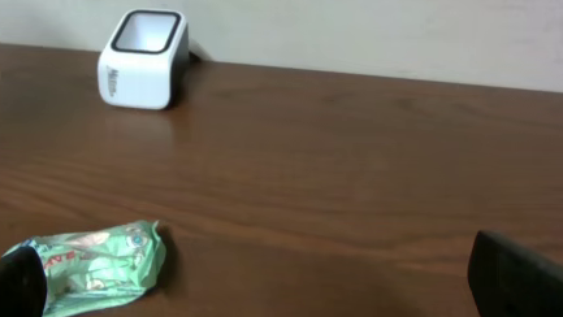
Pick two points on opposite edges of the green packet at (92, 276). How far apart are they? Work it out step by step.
Real size ~ 4.9 cm
Endpoints: (81, 233), (100, 308)
Size in the image = sqrt((100 - 81)**2 + (308 - 233)**2) = 77 px
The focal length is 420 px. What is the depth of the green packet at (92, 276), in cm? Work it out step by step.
Distance from the camera = focal length * real size / size in the image = 420 * 4.9 / 77 = 26.7 cm
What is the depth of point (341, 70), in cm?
61.3
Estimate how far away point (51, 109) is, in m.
0.502
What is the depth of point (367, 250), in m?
0.323
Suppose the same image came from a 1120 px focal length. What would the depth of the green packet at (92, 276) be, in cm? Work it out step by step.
Distance from the camera = focal length * real size / size in the image = 1120 * 4.9 / 77 = 71.3 cm
